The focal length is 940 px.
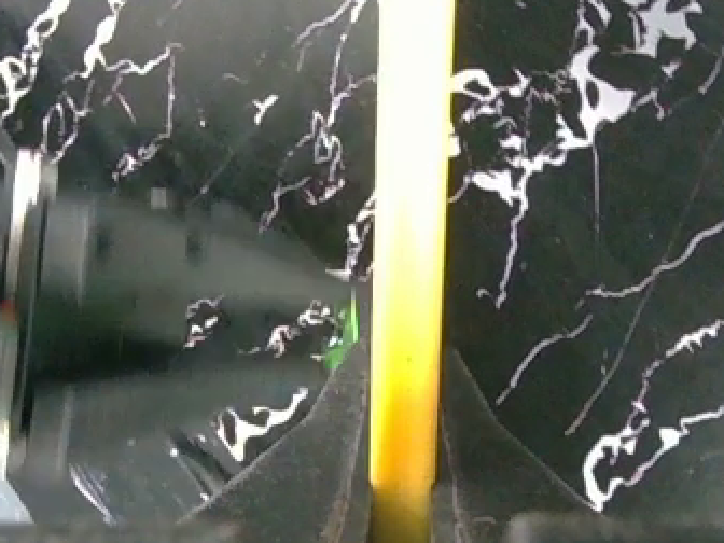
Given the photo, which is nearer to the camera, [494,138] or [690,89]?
[690,89]

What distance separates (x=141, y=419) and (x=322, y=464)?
176mm

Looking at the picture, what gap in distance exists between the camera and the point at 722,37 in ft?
0.990

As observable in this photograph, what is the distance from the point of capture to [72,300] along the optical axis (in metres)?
0.240

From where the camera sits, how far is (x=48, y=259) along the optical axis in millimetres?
236

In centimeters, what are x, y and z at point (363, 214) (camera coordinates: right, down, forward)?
(0.1, -2.4, 39.0)

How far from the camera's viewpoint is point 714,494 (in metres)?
0.329

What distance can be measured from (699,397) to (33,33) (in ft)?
1.194

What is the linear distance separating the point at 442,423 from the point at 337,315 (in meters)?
0.204

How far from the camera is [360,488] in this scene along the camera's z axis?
0.089 m

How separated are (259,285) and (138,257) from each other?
0.044m

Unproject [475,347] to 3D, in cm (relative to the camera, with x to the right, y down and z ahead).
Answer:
(4.6, 3.0, 37.1)

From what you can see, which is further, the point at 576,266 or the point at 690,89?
the point at 576,266

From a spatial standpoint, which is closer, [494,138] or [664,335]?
[664,335]

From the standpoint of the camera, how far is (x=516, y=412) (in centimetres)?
36.6

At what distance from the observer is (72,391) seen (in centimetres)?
25.1

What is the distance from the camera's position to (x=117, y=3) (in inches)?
17.49

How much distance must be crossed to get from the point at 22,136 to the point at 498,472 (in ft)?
1.492

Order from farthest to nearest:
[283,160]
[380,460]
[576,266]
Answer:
[283,160]
[576,266]
[380,460]

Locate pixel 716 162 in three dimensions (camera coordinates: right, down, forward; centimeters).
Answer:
(12.1, -3.7, 30.9)

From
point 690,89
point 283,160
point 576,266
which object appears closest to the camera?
point 690,89

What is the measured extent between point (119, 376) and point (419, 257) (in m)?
0.199

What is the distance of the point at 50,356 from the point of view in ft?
0.795
